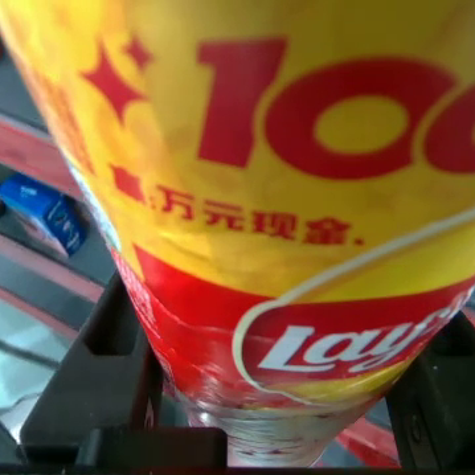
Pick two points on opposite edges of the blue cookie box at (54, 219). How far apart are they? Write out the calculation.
Real span ≈ 14.8 cm
Edges: (2, 184), (83, 239)
Apparent span = √((83 − 2)² + (239 − 184)²) = 98 px
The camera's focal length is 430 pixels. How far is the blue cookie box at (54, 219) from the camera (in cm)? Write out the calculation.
Distance from the camera = focal length × real span / apparent span = 430 × 14.8 / 98 = 64.9 cm
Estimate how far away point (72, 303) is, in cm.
113.4
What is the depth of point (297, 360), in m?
0.067
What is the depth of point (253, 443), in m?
0.101
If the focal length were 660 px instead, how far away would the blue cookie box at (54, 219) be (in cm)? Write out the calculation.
Distance from the camera = focal length × real span / apparent span = 660 × 14.8 / 98 = 99.7 cm
